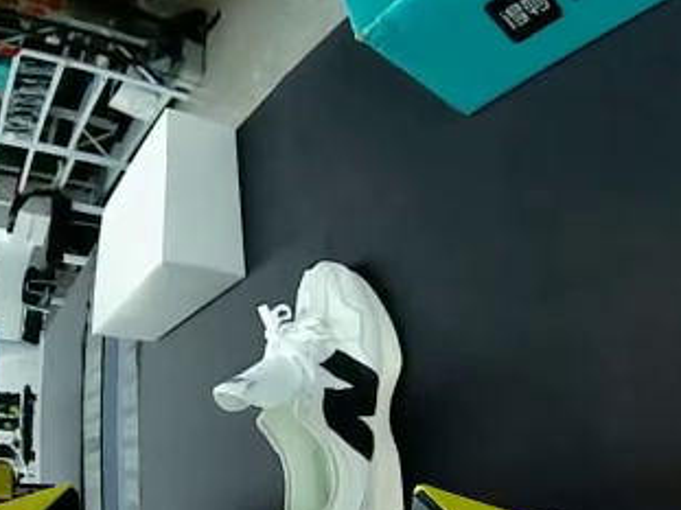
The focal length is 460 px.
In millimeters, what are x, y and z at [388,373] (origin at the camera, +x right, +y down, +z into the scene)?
(49, 113, 436)

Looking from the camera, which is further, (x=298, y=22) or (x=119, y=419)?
(x=298, y=22)

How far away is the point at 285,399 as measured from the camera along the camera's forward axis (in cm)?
37.6

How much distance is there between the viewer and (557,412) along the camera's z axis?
32.2 cm

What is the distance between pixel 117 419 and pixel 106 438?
12.9cm

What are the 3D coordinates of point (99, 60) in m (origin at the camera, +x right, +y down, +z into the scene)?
(-1.715, -1.561, 2.932)

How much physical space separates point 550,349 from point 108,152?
4.46 m

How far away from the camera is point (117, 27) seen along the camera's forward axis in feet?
9.61

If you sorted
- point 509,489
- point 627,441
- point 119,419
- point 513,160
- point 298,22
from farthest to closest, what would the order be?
point 298,22 > point 119,419 > point 513,160 > point 509,489 > point 627,441

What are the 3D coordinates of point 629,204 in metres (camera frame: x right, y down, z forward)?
(0.233, -0.049, 0.315)

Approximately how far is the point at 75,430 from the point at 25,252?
3.13 m

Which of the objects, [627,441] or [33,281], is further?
[33,281]

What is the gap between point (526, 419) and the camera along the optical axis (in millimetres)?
340

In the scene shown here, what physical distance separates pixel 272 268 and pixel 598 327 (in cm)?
45.1

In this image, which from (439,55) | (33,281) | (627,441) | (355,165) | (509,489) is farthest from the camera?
(33,281)

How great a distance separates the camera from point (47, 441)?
71.95 inches

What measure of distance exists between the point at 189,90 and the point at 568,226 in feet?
11.55

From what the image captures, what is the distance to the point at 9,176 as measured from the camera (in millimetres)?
3892

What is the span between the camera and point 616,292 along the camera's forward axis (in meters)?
0.31

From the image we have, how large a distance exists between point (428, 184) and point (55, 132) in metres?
4.35

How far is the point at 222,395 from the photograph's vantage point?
38.0 centimetres

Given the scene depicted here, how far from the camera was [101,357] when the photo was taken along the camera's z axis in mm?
1238

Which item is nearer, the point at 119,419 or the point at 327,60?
the point at 327,60
